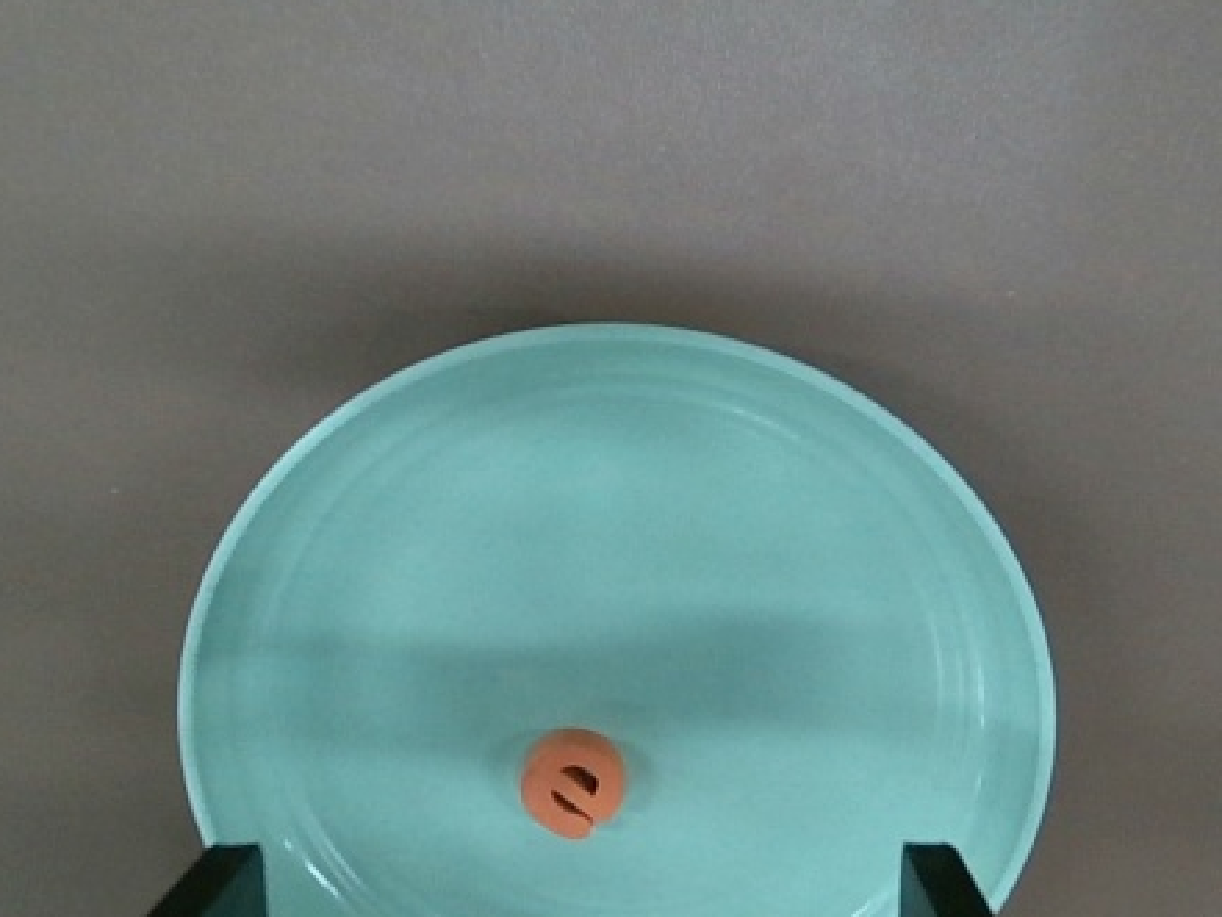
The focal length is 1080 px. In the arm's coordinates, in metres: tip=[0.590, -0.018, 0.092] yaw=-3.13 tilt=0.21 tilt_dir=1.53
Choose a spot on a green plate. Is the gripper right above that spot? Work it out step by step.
Green plate: at (622, 505)
Spot straight below the gripper: (614, 603)
Offset right in the picture: about 0.002 m
Offset up in the picture: about 0.025 m
Picture right, in the arm's axes = (cos(yaw), sin(yaw)) = (cos(-3.13), sin(-3.13)) = (-1.000, -0.012)
Picture up, in the arm's axes = (-sin(yaw), cos(yaw)) = (0.012, -1.000)
Move = offset right * picture right + offset up * picture up = 0.002 * (-1.000, -0.012) + 0.025 * (0.012, -1.000) = (-0.002, -0.025) m
Target = tip + move = (0.590, -0.018) + (-0.002, -0.025) = (0.588, -0.043) m
Distance to move = sqrt((-0.002)^2 + (-0.025)^2) = 0.025 m
Lined up (within 0.02 m)? 0.025 >= 0.02, so no
